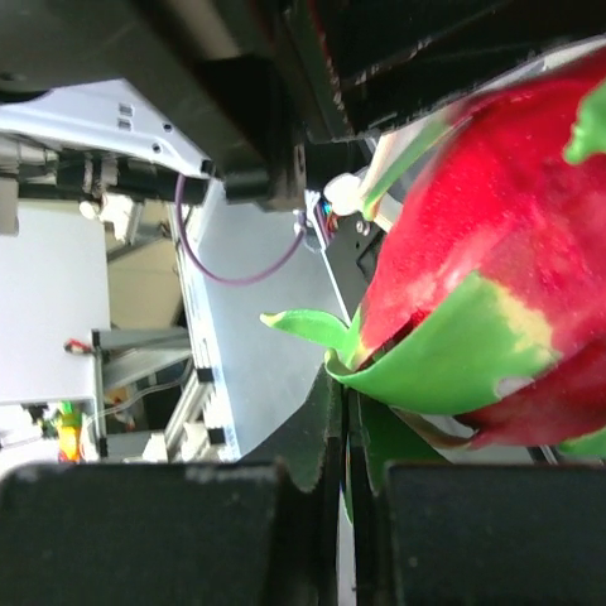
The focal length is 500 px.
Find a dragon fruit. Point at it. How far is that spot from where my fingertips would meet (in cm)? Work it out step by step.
Where the fingertips would meet: pixel (346, 373), depth ≈ 14.9 cm
Dragon fruit: pixel (558, 296), depth ≈ 8.6 cm
Forward = object depth - fingertip depth = 8.6 - 14.9 = -6.3 cm
Right of the fingertips ≈ 3.8 cm
Down from the fingertips ≈ -2.2 cm
Straight-line distance = √(forward² + right² + down²) = √((-6.3)² + 3.8² + (-2.2)²) = 7.7 cm
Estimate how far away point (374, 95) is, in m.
0.115
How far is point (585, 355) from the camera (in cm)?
8.9
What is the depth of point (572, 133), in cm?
8.5
